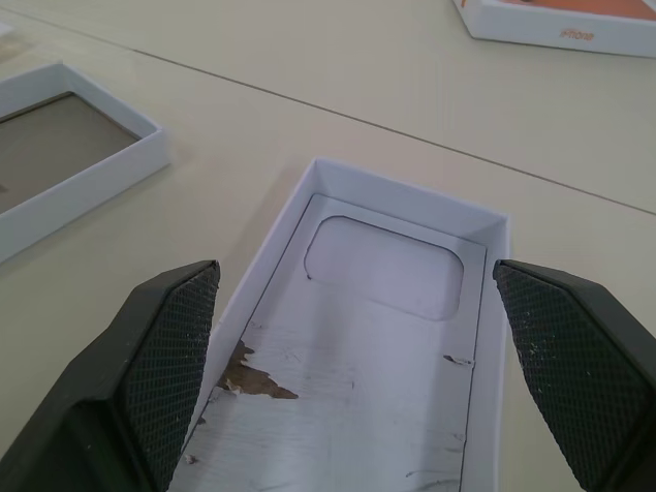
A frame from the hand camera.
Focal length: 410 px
What's the camera depth reading for pixel 195,279?
=> 8.5cm
What's the camera depth reading for pixel 306,452?
=> 14.5cm
What's the camera depth reading for pixel 130,305?
=> 7.1cm
What's the camera depth reading for pixel 585,346?
=> 6.9cm
What's the camera depth reading for pixel 363,215?
=> 21.6cm
What's the camera depth reading for pixel 121,139?
=> 23.3cm
Can you tell if pixel 12,252 is more than 8.1cm away from the camera?
=> yes
Distance, pixel 121,139 to pixel 130,305?
=> 19.6cm
